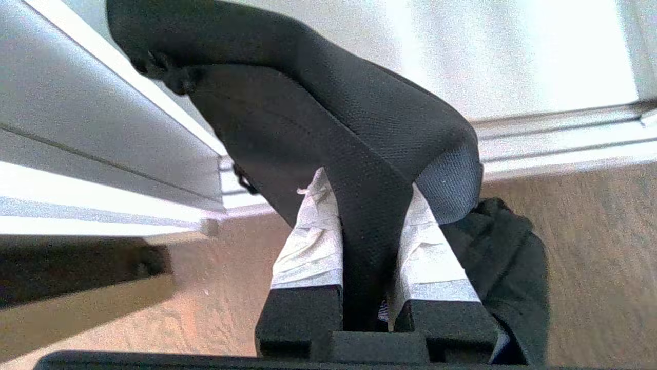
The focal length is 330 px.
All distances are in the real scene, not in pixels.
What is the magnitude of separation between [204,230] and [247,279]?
0.134 meters

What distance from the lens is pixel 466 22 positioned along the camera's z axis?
1.972 feet

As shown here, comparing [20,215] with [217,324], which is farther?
[217,324]

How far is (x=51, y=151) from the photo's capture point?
0.624 ft

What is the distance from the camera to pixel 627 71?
590 millimetres

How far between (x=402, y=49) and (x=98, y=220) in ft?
1.723

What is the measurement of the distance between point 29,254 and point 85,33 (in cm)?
23.4

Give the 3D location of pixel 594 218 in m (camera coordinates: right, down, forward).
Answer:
(0.493, 0.053, 0.618)

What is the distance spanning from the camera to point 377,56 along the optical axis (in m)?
0.587

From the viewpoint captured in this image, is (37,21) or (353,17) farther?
(353,17)

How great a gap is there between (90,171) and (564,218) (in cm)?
72.0

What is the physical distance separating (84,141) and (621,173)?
2.637 ft

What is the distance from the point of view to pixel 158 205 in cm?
32.0

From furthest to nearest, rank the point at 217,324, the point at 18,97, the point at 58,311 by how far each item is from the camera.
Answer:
1. the point at 217,324
2. the point at 58,311
3. the point at 18,97

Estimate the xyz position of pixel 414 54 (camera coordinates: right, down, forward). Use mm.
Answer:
(150, -240, 589)

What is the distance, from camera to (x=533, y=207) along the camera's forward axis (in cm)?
62.0

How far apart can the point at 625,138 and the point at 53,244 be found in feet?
2.772

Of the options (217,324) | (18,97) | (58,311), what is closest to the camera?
(18,97)

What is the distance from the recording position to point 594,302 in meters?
0.591

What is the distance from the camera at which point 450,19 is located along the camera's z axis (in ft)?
1.974

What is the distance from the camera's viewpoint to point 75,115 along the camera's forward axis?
212mm

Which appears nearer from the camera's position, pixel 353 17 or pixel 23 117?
pixel 23 117

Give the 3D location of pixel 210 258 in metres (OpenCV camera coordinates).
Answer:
(-0.213, 0.122, 0.594)
